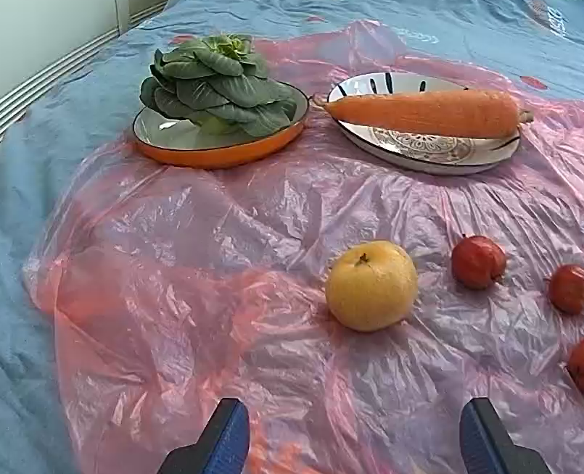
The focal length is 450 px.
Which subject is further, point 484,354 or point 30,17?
point 30,17

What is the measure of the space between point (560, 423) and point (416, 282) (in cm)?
11.4

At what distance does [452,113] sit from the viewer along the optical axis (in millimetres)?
376

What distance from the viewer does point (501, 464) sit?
7.7cm

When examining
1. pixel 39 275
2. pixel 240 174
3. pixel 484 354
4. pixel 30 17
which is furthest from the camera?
pixel 30 17

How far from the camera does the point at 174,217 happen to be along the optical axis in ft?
0.999

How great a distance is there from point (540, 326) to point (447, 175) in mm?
158

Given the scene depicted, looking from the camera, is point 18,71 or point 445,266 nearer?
point 445,266

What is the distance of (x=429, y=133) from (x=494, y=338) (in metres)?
0.217

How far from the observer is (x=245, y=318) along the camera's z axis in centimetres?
23.7

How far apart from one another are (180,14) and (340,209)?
0.698 metres

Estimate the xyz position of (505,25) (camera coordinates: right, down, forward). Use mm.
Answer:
(444, -483, 819)

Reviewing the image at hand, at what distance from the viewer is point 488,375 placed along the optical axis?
214 millimetres

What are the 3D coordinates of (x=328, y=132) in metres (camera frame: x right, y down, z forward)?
(0.033, -0.099, 0.415)

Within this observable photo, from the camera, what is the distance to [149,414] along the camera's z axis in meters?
0.191

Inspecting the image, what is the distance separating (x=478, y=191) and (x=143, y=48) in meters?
0.571

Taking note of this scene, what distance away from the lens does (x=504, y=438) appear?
8.6cm

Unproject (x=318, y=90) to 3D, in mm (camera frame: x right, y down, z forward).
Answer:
(25, -162, 472)

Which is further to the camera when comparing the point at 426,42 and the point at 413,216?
the point at 426,42

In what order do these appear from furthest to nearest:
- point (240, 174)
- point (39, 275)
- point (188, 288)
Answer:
point (240, 174) → point (39, 275) → point (188, 288)

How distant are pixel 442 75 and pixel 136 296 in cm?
43.2

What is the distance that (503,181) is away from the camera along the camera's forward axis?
0.348 m

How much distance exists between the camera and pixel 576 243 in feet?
0.935
